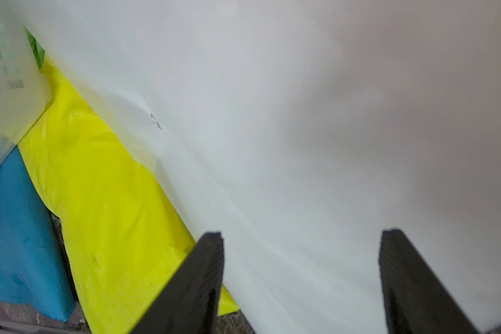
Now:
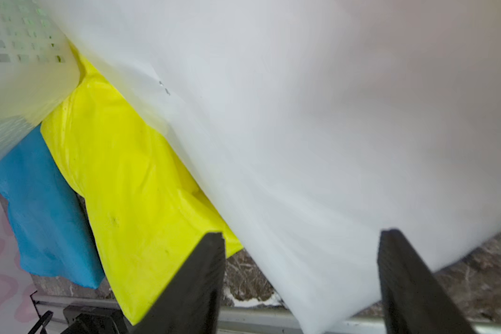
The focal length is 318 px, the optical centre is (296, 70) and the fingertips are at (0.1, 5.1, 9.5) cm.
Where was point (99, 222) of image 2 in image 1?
[77, 258]
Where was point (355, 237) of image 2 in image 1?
[357, 299]
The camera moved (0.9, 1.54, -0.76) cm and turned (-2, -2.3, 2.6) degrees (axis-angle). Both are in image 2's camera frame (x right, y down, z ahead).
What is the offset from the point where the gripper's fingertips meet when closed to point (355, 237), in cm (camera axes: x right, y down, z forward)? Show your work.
In image 1: (357, 299)
Lens distortion: small
With the camera's turn undone = (357, 299) rotated by (2, 2.3, -2.6) degrees = (379, 281)
Parallax in y = 281 - 237 = 44 px
Pixels from centre = 281 - 70 = 211 px
Depth = (focal length * move down - pixels from centre * move ahead) / parallax = (318 * 1.54 - 211 * (-0.76)) / 44 = (489.72 - (-160.36)) / 44 = 650.08 / 44 = 14.8 cm
Right of the camera: about 2.8 cm
Down from the camera: about 7.3 cm
From the fingertips = (right, down, depth) - fingertips = (2.8, 7.3, 14.8) - (0.1, 5.1, 9.5) = (2.7, 2.2, 5.3) cm
Would closing now pinch that exact spot? no
